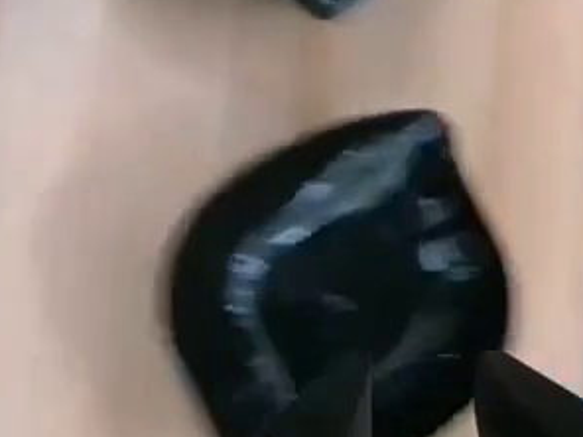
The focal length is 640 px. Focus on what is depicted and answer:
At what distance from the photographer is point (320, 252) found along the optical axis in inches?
6.65

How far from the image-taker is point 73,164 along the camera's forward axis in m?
0.194

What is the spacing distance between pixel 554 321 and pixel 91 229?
0.143 m

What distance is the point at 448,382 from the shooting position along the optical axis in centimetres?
16.2

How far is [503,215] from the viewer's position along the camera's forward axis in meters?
0.198

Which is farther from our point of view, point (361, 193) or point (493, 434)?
point (361, 193)

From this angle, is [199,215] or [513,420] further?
[199,215]

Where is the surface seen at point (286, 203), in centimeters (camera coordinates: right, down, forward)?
(-0.1, -0.4, 17.0)

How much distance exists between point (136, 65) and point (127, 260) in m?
0.059

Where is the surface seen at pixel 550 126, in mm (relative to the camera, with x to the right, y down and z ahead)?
(86, -31, 205)

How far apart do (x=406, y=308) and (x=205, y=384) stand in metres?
0.056

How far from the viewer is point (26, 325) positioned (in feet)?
1.069

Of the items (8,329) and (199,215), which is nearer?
(199,215)

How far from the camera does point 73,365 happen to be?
0.182 metres

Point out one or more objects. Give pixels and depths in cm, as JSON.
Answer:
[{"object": "rounded plate", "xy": [341, 284], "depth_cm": 16.8}]

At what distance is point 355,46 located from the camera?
0.677 feet

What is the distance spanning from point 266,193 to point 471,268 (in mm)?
59

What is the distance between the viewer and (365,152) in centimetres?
17.3
